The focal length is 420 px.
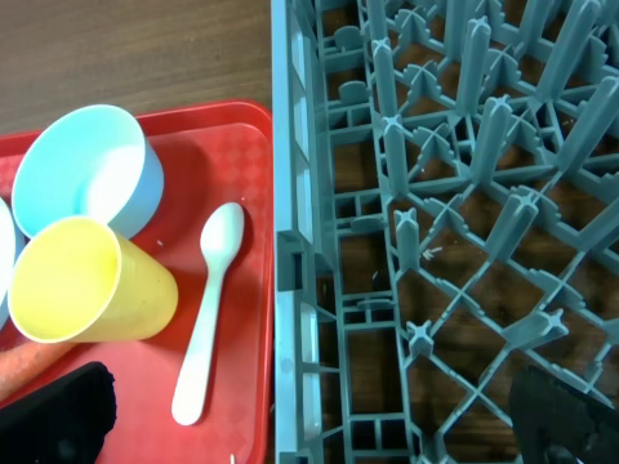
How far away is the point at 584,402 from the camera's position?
73 millimetres

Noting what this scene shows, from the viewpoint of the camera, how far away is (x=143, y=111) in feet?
1.275

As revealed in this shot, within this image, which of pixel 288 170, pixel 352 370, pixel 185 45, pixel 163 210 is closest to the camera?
pixel 288 170

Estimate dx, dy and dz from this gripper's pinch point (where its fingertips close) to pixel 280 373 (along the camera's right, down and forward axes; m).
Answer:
(-0.013, 0.026, 0.086)

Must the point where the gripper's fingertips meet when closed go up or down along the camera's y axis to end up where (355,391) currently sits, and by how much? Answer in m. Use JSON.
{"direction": "down", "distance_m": 0.064}

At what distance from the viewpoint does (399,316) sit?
25.5 centimetres

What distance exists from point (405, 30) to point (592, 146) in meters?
0.160

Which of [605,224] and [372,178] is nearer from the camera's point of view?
[605,224]

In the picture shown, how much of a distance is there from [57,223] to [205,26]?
25.3 cm

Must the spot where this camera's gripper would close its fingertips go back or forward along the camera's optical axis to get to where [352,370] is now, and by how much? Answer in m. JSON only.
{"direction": "forward", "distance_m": 0.167}

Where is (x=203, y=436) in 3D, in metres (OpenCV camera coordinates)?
(-0.070, 0.134, 0.274)

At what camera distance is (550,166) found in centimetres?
26.3

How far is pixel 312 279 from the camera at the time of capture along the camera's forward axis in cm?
22.5

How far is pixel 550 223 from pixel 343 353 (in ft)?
0.493

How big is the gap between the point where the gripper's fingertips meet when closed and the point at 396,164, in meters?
0.173

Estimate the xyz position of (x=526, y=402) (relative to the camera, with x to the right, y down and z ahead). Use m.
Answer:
(0.046, 0.036, 0.088)

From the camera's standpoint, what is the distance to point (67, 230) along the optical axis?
0.256 metres

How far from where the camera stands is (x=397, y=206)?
284 millimetres

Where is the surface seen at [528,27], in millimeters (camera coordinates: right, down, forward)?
(151, -141, 285)

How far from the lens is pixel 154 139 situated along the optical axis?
371mm

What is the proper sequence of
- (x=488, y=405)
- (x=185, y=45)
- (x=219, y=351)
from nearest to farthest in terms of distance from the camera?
(x=488, y=405) < (x=219, y=351) < (x=185, y=45)

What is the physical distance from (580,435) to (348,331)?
0.201 m

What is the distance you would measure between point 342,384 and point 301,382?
0.070m

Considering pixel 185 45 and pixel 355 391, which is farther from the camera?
pixel 185 45

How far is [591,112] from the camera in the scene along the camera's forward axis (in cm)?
21.0

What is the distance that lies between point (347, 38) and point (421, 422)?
0.278m
